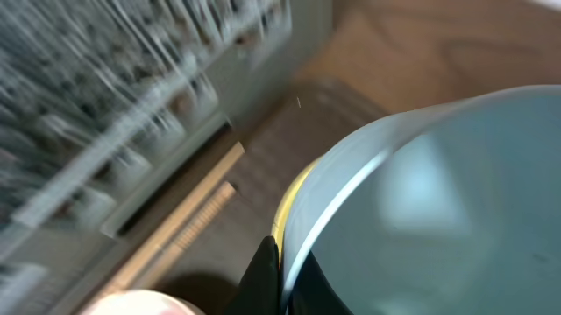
* **viewer distance to the spot at (60, 58):** 342 mm
* **viewer distance to the spot at (431, 239):** 125 mm
* **viewer distance to the spot at (251, 232):** 261 mm
* **viewer distance to the spot at (480, 178):** 116 mm
* **viewer distance to the spot at (137, 140):** 212 mm
* **viewer distance to the spot at (49, 199):** 189 mm
